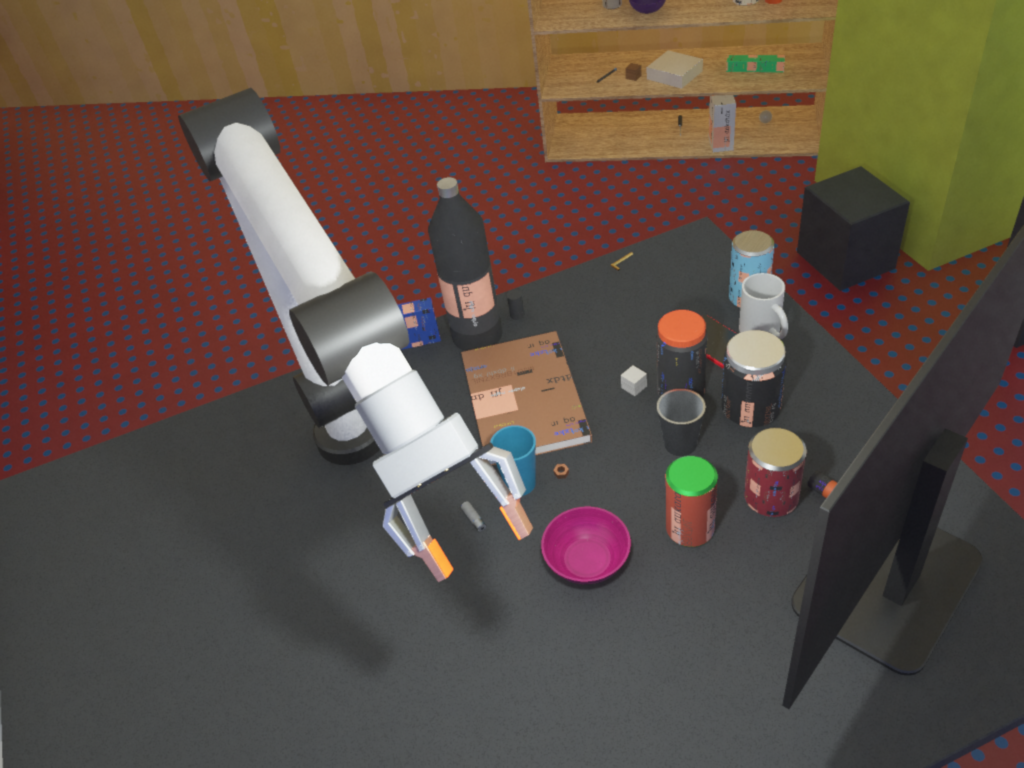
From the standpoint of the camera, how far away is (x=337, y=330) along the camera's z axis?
92.6 centimetres

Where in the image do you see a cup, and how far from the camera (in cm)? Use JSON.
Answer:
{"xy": [680, 411], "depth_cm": 139.5}

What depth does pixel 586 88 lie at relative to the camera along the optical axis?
3043 mm

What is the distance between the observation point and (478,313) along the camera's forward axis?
60.70 inches

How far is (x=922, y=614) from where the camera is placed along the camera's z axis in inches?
45.78

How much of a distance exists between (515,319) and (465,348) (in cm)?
10.9

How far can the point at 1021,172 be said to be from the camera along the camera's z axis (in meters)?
2.48

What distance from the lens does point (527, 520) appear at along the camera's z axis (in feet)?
3.20

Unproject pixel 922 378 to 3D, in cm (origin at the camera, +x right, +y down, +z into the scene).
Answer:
(35.6, -0.5, 81.6)

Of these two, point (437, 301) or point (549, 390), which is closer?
point (549, 390)

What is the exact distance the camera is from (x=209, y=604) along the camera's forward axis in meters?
1.31

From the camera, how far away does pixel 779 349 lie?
1345mm

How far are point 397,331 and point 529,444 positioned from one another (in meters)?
0.45

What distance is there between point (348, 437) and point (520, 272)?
1452 mm

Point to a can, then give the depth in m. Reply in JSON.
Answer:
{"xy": [749, 260], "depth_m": 1.514}

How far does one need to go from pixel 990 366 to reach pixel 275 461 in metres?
1.02

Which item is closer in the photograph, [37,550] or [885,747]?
[885,747]

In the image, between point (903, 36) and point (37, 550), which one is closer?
point (37, 550)

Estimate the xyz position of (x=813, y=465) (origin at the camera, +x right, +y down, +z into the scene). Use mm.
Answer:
(433, 117, 1352)
